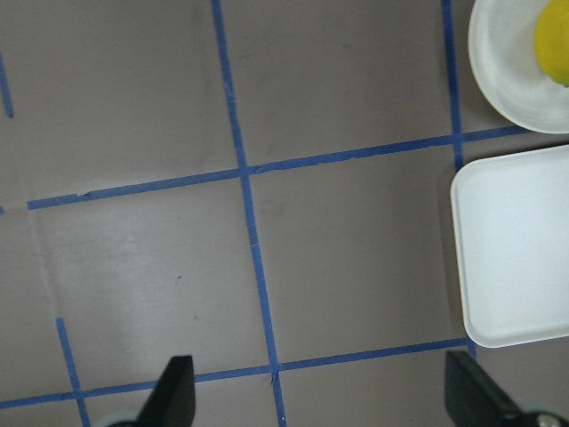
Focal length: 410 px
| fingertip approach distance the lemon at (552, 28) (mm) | 254 |
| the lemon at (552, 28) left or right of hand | right |
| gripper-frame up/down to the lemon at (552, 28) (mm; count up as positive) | 206 |
